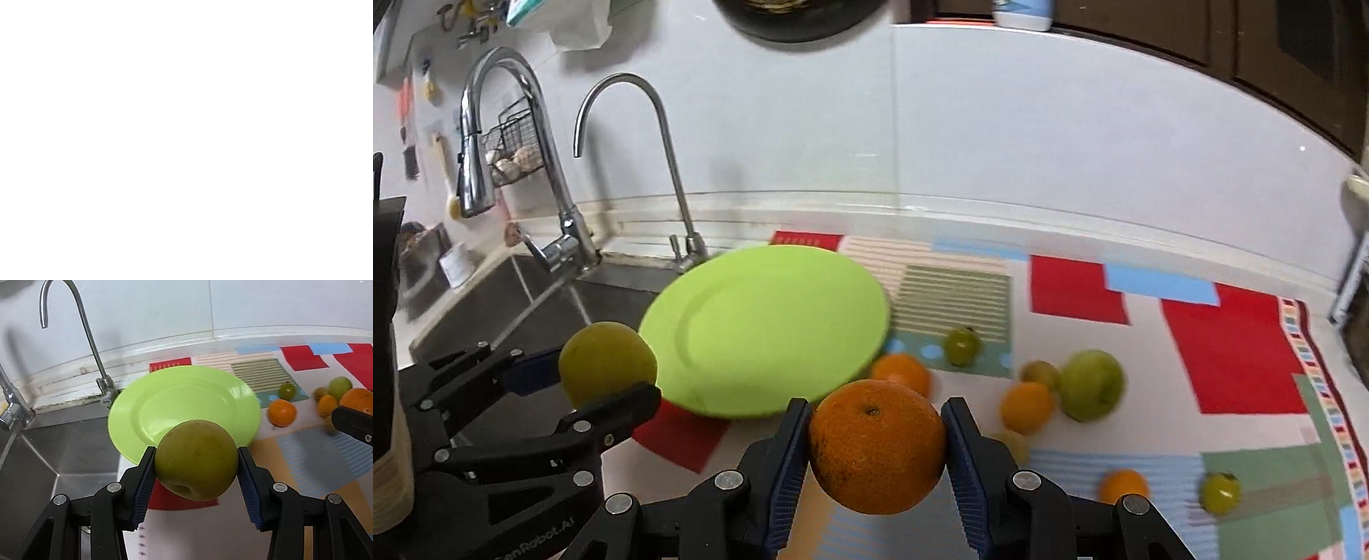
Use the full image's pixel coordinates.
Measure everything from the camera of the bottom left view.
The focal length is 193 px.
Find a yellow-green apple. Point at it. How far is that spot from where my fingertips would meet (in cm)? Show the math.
Where the fingertips would meet: pixel (196, 451), depth: about 13.1 cm
Yellow-green apple: pixel (196, 458), depth: about 8.9 cm
Ahead = object depth - fingertip depth = 8.9 - 13.1 = -4.2 cm
Right of the fingertips: about 0.0 cm
Down from the fingertips: about -0.8 cm
Straight-line distance = sqrt(ahead^2 + right^2 + down^2) = sqrt((-4.2)^2 + 0.0^2 + (-0.8)^2) = 4.3 cm
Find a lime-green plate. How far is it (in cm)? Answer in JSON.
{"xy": [167, 402], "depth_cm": 30.2}
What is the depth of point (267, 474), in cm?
8.7
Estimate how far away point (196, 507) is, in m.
0.179
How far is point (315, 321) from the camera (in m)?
0.389
